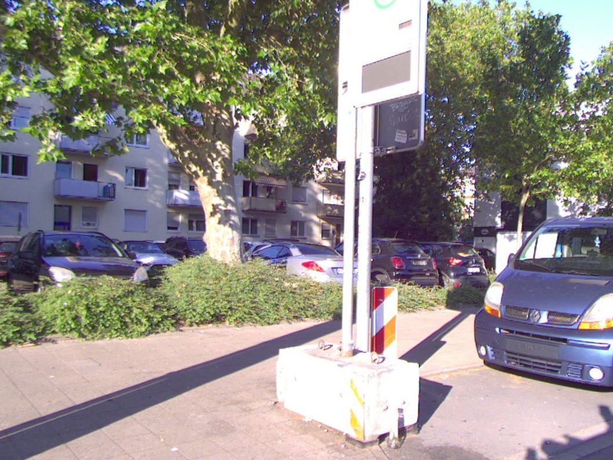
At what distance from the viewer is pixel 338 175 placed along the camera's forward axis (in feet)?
160

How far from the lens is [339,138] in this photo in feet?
20.3

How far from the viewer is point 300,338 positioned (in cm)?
806

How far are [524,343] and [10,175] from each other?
35.0 m

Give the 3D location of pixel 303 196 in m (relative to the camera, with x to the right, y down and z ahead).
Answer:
(-0.20, -2.66, 48.15)

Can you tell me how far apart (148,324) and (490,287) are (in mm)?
4590

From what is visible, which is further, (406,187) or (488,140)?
(406,187)

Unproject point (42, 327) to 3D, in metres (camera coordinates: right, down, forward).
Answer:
(-3.32, 1.19, 7.29)

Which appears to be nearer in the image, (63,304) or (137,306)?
(63,304)

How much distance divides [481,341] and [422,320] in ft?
12.0

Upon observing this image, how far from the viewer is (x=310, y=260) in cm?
1259

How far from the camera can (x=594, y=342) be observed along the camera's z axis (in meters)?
5.57

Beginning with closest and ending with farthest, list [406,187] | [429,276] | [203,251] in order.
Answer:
[203,251] → [429,276] → [406,187]

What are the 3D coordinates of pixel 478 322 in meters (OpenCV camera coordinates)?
(2.02, 1.04, 6.67)

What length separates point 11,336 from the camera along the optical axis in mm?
6798

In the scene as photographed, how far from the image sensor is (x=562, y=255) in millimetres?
7903

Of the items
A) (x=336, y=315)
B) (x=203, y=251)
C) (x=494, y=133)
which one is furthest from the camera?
(x=494, y=133)

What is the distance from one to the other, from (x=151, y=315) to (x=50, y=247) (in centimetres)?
393

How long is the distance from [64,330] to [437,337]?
207 inches

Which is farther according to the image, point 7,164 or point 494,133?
point 7,164

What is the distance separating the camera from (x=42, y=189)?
1405 inches

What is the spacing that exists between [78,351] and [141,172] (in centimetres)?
3769

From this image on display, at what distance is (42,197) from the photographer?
117 feet
